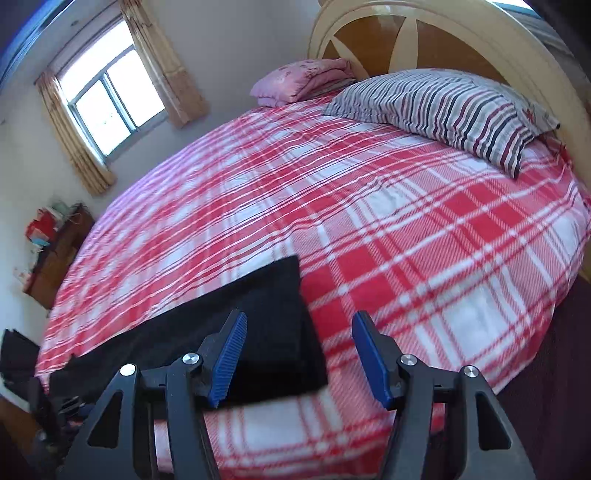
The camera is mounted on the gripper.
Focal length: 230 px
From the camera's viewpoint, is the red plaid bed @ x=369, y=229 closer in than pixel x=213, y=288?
Yes
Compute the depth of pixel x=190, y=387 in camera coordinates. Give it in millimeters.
60 mm
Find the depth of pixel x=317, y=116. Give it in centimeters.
62.2 cm
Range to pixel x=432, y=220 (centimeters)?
18.5 cm
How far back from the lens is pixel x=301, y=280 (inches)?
8.2 in
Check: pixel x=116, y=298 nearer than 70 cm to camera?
Yes
